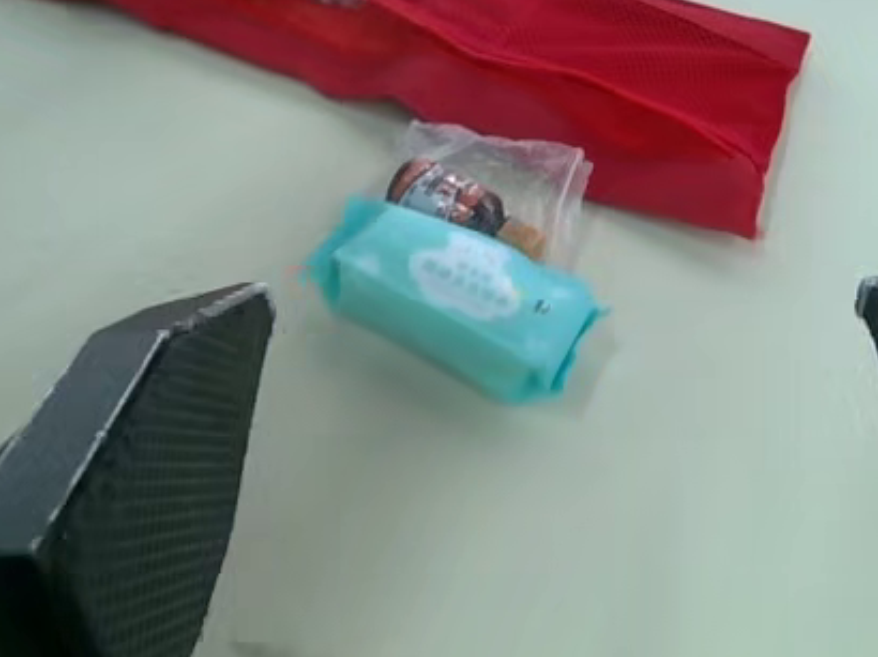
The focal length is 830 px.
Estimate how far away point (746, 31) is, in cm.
42.8
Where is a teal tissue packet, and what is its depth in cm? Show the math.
Position in the image: (442, 287)
Edge pixels: (335, 231), (575, 358)
Size in the image = sqrt((575 - 335)^2 + (358 - 231)^2) = 272 px
Real size: about 9.4 cm
Distance from the camera = focal length * real size / size in the image = 830 * 9.4 / 272 = 28.7 cm
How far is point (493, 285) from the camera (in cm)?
27.9
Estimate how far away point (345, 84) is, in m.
0.368
